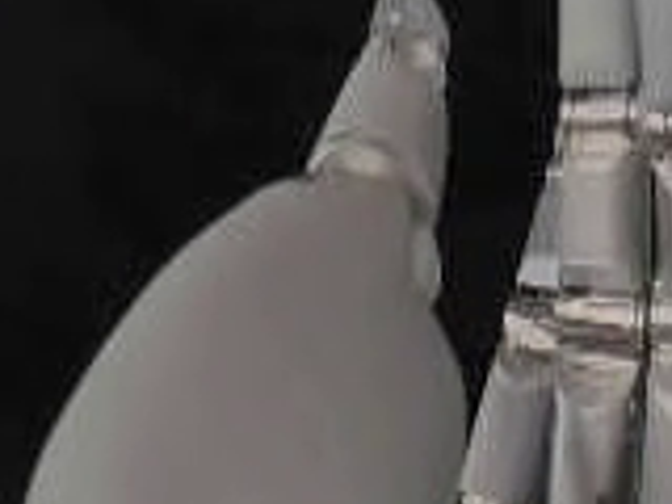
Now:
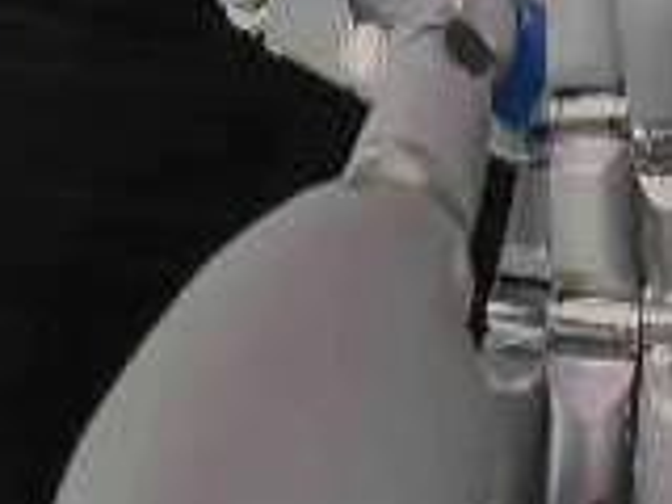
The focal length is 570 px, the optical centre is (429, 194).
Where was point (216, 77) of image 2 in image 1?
out of view
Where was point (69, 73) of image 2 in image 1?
out of view
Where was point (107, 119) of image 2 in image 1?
out of view
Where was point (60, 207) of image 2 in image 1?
out of view
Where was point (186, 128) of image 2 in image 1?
out of view
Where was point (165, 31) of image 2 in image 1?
out of view
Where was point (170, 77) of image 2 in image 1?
out of view
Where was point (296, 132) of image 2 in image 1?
out of view
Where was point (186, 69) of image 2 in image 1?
out of view
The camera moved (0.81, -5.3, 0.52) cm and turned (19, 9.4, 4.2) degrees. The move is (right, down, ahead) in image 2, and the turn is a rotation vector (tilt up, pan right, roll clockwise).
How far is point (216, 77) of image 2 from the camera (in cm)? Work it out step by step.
Match in image 1: out of view, so can't triangulate
Estimated depth ≈ 122.9 cm
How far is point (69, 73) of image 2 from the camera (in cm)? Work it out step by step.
Match in image 1: out of view, so can't triangulate
Estimated depth ≈ 119.1 cm
